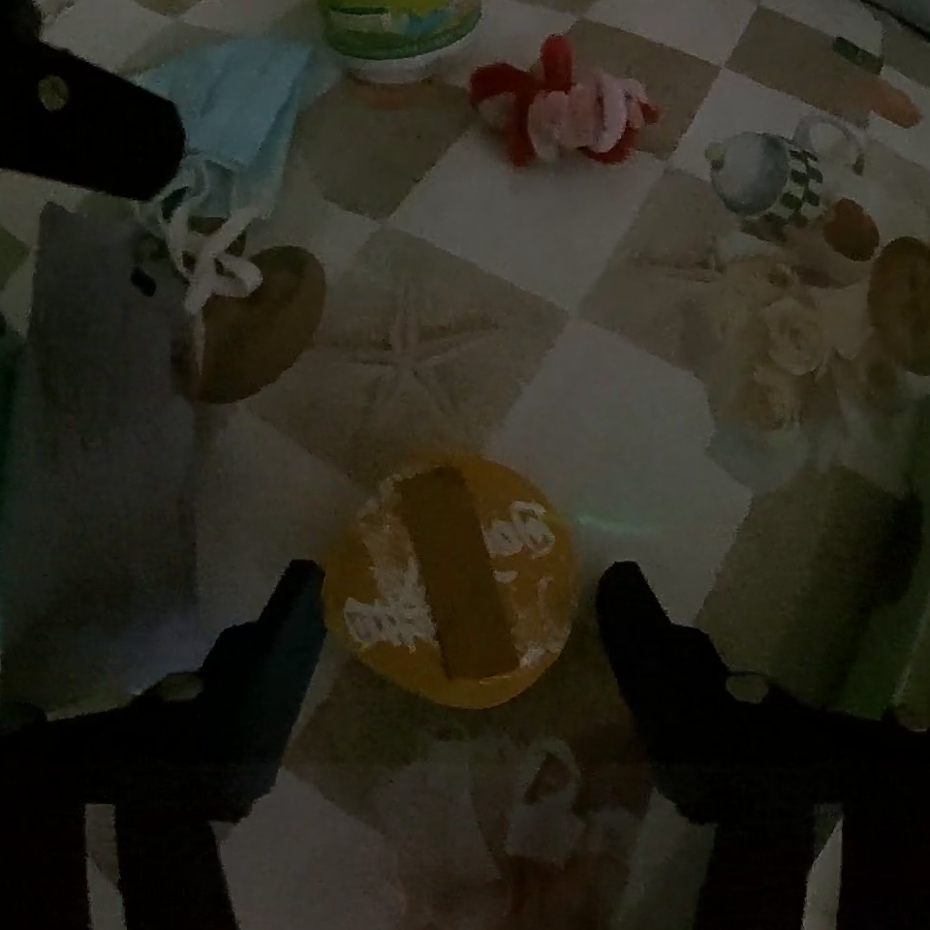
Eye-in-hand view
In reality, the round yellow sponge-like disc is 1.9 inches wide.
